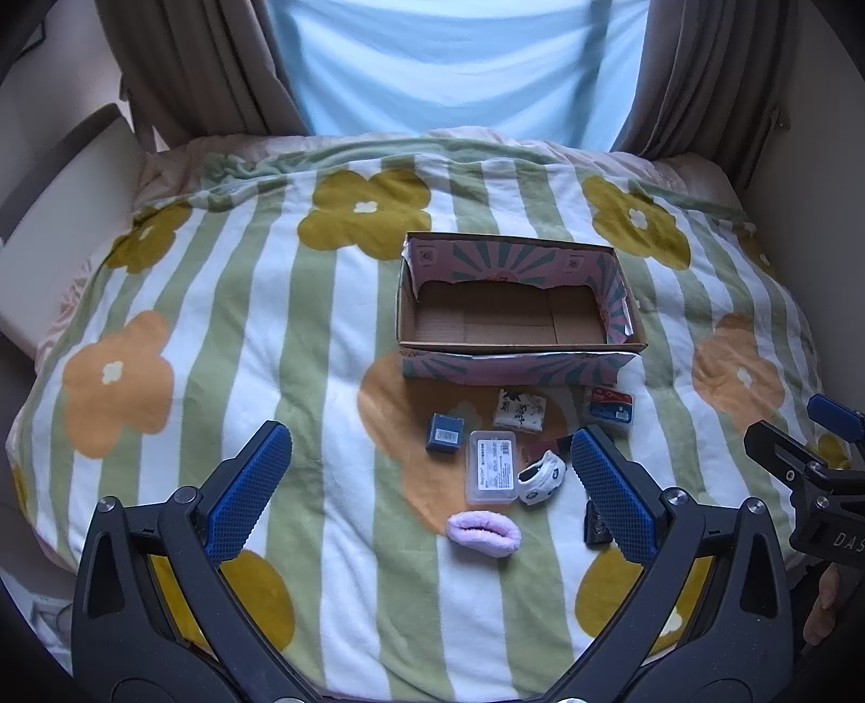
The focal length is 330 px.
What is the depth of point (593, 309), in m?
0.51
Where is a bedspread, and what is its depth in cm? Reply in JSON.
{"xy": [243, 336], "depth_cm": 49.3}
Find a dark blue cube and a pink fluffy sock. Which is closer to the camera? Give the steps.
Dark blue cube: pixel (445, 432), depth ~ 41.7 cm
Pink fluffy sock: pixel (483, 532), depth ~ 32.9 cm
Comparison: 32.9 < 41.7
Closer to the camera: pink fluffy sock
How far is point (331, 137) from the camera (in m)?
0.78
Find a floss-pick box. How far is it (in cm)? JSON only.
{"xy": [611, 404], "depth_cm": 41.5}
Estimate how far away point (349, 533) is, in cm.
36.2
